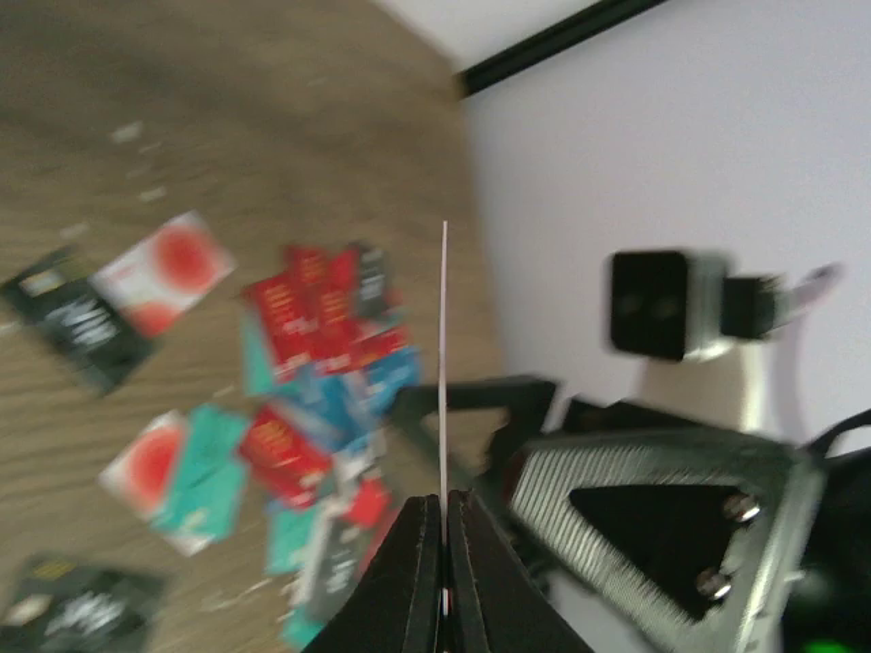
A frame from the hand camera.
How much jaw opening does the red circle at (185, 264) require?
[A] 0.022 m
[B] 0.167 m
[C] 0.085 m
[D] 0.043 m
D
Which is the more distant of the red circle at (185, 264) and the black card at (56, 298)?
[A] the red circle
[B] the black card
A
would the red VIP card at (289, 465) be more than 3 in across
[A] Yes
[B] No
B
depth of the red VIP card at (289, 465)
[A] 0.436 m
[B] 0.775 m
A
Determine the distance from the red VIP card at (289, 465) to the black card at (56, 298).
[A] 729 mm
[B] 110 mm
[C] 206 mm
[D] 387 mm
C
